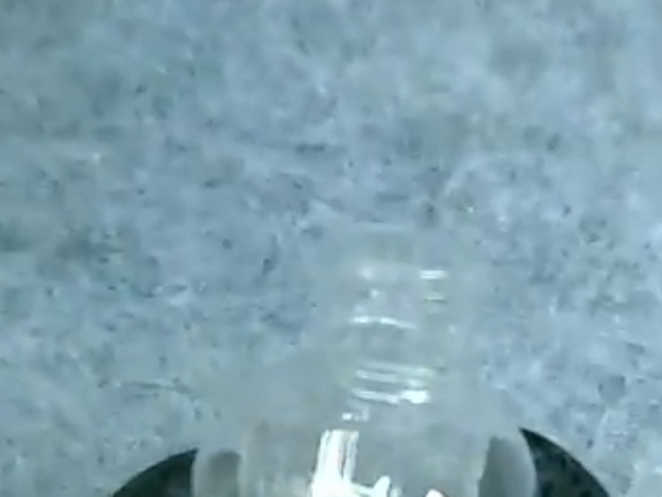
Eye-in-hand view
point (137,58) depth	135 millimeters.
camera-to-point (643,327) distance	143 millimeters.
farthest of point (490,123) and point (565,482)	Point (490,123).
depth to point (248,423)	142 millimeters.
